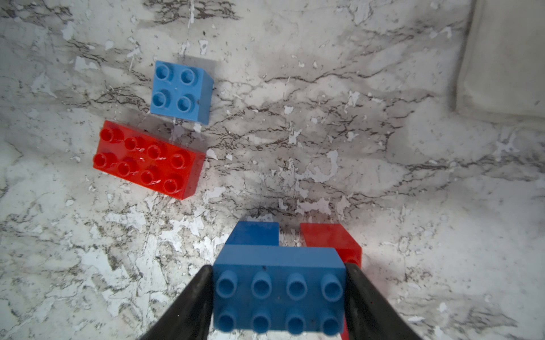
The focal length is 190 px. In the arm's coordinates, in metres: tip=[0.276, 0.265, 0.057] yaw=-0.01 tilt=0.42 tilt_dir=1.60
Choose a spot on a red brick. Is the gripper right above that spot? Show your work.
Red brick: pixel (329, 239)
Where the gripper would land: (275, 277)
Gap right in the picture ≈ 0.034 m
Gap up in the picture ≈ 0.008 m
Picture right, in the arm's axes = (cos(yaw), sin(yaw)) = (cos(-0.01), sin(-0.01)) = (1.000, -0.010)
Picture up, in the arm's axes = (-sin(yaw), cos(yaw)) = (0.010, 1.000)
Move = gap right × picture right + gap up × picture up = 0.034 × (1.000, -0.010) + 0.008 × (0.010, 1.000) = (0.034, 0.008) m
New position = tip + move = (0.276, 0.265) + (0.034, 0.008) = (0.310, 0.273) m
Distance to move = √(0.034² + 0.008²) = 0.035 m
Lined up (within 0.02 m)? 0.035 ≥ 0.02, so no
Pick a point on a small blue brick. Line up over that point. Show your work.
Small blue brick: pixel (253, 233)
Where the gripper would land: (275, 277)
Gap right in the picture ≈ -0.015 m
Gap up in the picture ≈ 0.010 m
Picture right, in the arm's axes = (cos(yaw), sin(yaw)) = (cos(-0.01), sin(-0.01)) = (1.000, -0.010)
Picture up, in the arm's axes = (-sin(yaw), cos(yaw)) = (0.010, 1.000)
Move = gap right × picture right + gap up × picture up = -0.015 × (1.000, -0.010) + 0.010 × (0.010, 1.000) = (-0.015, 0.010) m
New position = tip + move = (0.276, 0.265) + (-0.015, 0.010) = (0.261, 0.275) m
Distance to move = √((-0.015)² + 0.010²) = 0.018 m
Lined up before the move (within 0.02 m)? 0.018 < 0.02, so yes
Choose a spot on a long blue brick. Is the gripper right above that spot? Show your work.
Long blue brick: pixel (278, 297)
Where the gripper would land: (275, 277)
Gap right in the picture ≈ 0.002 m
Gap up in the picture ≈ -0.002 m
Picture right, in the arm's axes = (cos(yaw), sin(yaw)) = (cos(-0.01), sin(-0.01)) = (1.000, -0.010)
Picture up, in the arm's axes = (-sin(yaw), cos(yaw)) = (0.010, 1.000)
Move = gap right × picture right + gap up × picture up = 0.002 × (1.000, -0.010) + (-0.002) × (0.010, 1.000) = (0.002, -0.002) m
New position = tip + move = (0.276, 0.265) + (0.002, -0.002) = (0.278, 0.263) m
Distance to move = √(0.002² + (-0.002)²) = 0.003 m
Lined up (within 0.02 m)? 0.003 < 0.02, so yes
